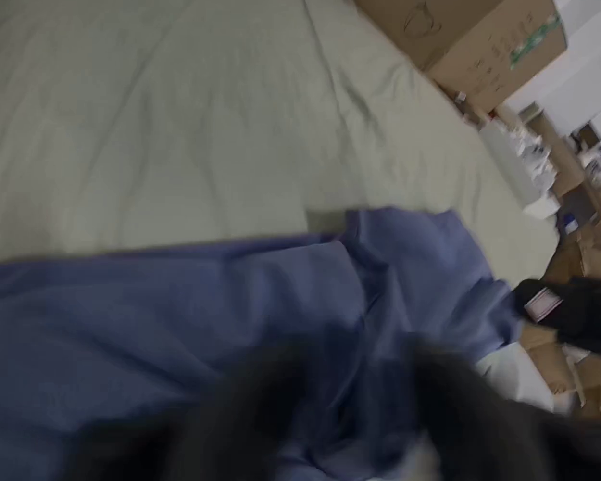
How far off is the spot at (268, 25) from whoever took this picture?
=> Approximately 32.3 centimeters.
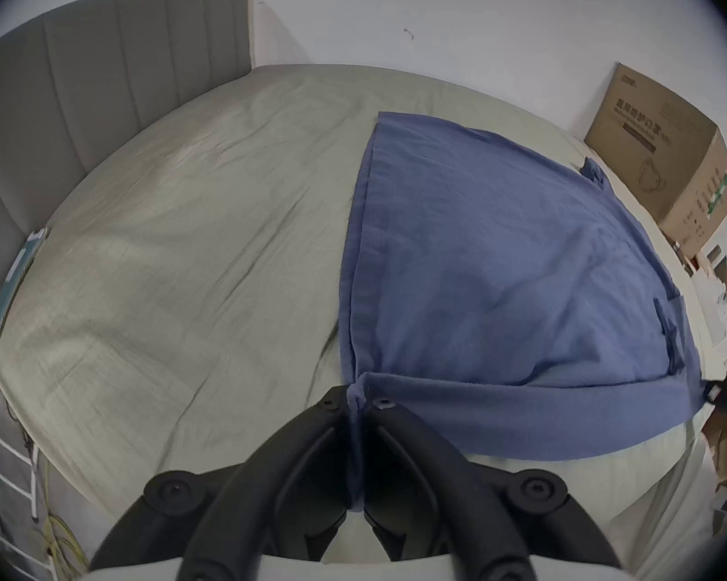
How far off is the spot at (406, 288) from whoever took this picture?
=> Approximately 16.9 centimeters.
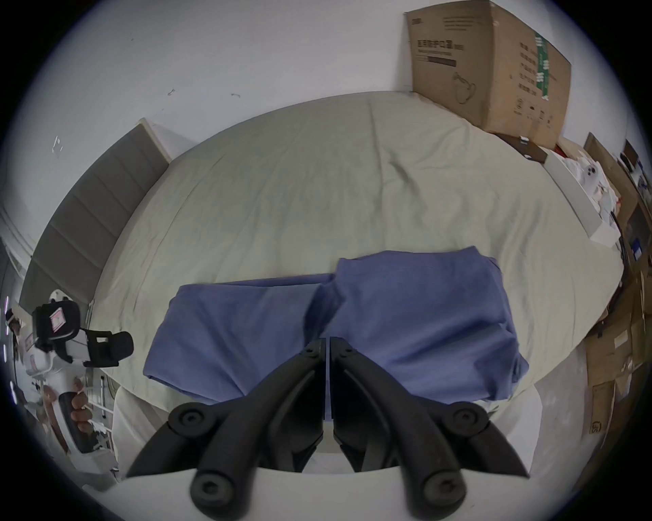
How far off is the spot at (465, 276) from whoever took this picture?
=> Approximately 17.2 centimeters.
